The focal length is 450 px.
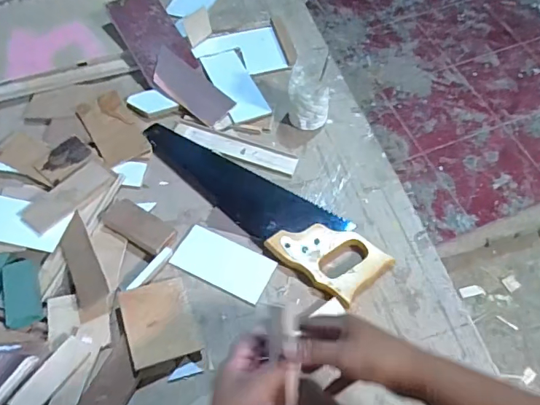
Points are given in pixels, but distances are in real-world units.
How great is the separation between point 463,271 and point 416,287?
81.4 cm

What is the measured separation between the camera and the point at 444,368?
365 mm

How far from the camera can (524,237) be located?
129.4 centimetres

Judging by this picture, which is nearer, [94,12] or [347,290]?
[347,290]

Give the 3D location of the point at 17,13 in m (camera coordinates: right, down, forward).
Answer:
(-0.457, -0.344, 0.851)

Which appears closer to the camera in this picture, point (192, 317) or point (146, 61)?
point (192, 317)

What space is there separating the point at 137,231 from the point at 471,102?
123.9 centimetres

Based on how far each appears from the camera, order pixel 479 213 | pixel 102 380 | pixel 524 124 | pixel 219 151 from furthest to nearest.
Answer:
pixel 524 124 > pixel 479 213 > pixel 219 151 > pixel 102 380

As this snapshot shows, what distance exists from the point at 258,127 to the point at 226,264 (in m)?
0.233

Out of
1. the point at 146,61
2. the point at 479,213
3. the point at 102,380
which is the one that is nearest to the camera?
the point at 102,380

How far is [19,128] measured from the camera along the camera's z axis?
0.725m

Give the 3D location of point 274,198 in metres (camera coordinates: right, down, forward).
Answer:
(0.007, -0.006, 0.637)

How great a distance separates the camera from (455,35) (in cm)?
159.1

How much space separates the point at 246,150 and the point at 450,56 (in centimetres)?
117.1

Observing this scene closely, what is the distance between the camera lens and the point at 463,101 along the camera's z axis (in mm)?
1452

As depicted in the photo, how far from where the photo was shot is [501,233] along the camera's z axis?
123.1 centimetres

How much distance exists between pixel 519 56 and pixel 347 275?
4.464 ft

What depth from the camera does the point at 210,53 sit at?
2.600 feet

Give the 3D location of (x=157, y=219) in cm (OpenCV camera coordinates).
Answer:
(-15.3, 2.4, 63.0)

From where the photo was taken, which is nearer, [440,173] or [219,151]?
[219,151]

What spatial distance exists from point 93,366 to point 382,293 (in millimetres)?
360

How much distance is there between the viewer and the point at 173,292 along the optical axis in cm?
57.7

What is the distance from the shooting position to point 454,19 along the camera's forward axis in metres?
1.628
